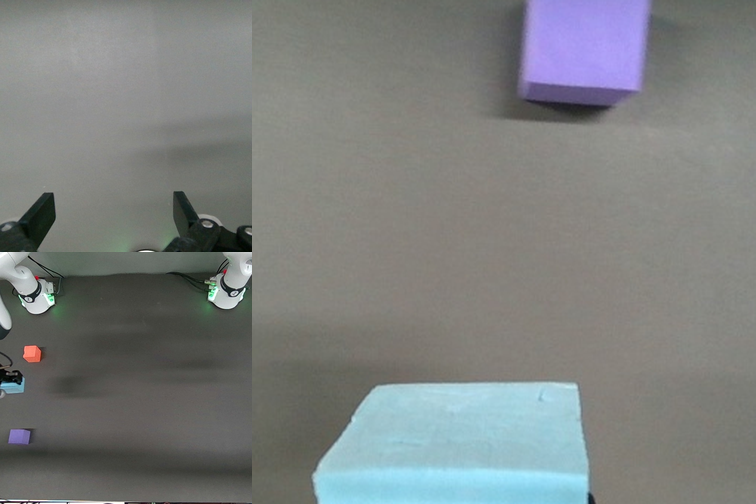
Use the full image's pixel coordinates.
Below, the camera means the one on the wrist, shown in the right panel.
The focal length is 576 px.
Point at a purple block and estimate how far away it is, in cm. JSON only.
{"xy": [584, 37], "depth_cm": 30.7}
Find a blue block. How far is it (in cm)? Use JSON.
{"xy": [454, 473], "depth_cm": 11.7}
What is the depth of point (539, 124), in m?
0.369
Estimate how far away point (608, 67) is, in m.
0.310
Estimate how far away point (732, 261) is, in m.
0.391
